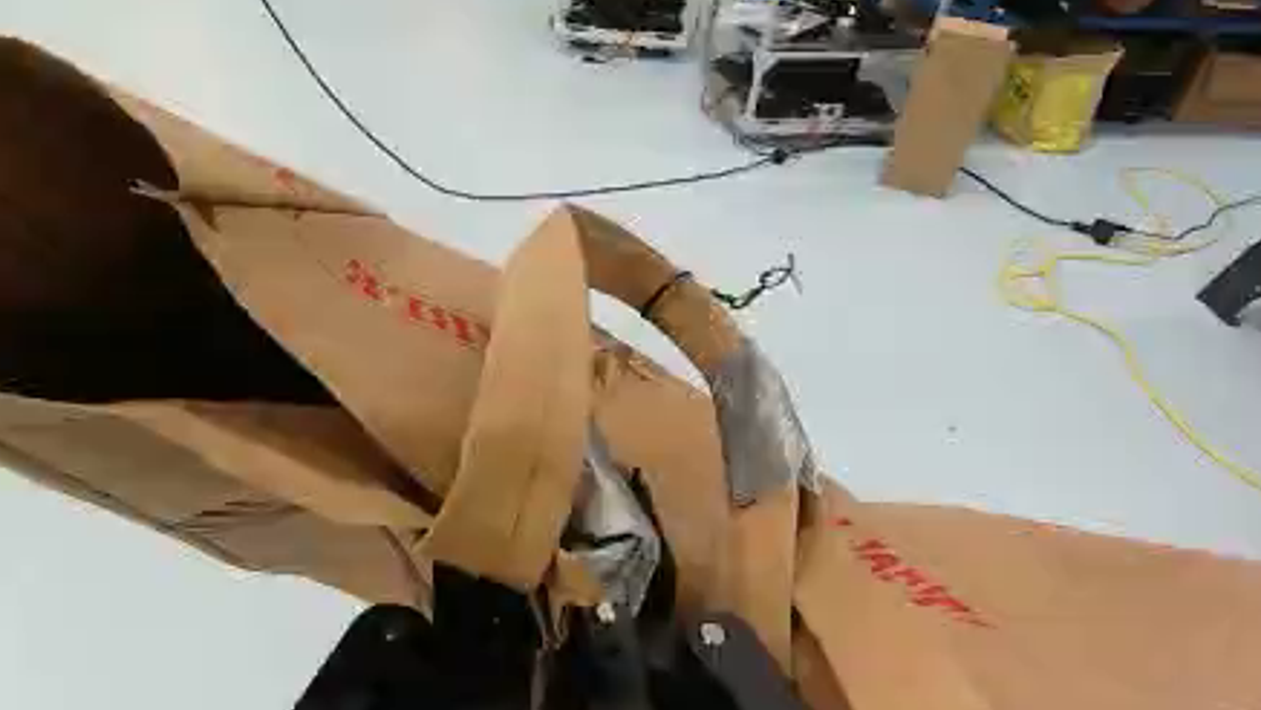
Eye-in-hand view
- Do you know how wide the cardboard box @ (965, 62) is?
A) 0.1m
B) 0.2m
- B) 0.2m
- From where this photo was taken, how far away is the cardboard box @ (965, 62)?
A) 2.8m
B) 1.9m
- B) 1.9m
